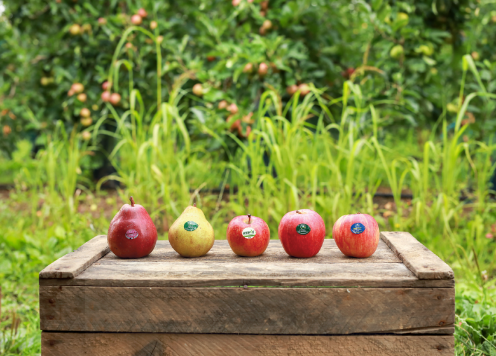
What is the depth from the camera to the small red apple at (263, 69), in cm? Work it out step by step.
Opposite edges: (262, 62), (262, 76)
True size parallel to the image plane ≈ 8.9 cm
Apparent size = 76 - 62 = 14 px
Focal length ≈ 420 px
Depth = focal length · true size / apparent size = 420 · 8.9 / 14 = 267.0 cm
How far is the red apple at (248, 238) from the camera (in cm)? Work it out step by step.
Opposite edges: (226, 235), (270, 235)
True size parallel to the image plane ≈ 12.5 cm
Apparent size = 270 - 226 = 44 px
Depth = focal length · true size / apparent size = 420 · 12.5 / 44 = 119.3 cm
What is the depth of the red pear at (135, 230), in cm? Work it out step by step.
Opposite edges: (131, 196), (131, 258)
True size parallel to the image plane ≈ 17.5 cm
Apparent size = 258 - 196 = 62 px
Depth = focal length · true size / apparent size = 420 · 17.5 / 62 = 118.5 cm
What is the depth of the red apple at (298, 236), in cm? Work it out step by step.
Opposite edges: (301, 209), (301, 257)
True size parallel to the image plane ≈ 13.6 cm
Apparent size = 257 - 209 = 48 px
Depth = focal length · true size / apparent size = 420 · 13.6 / 48 = 119.0 cm
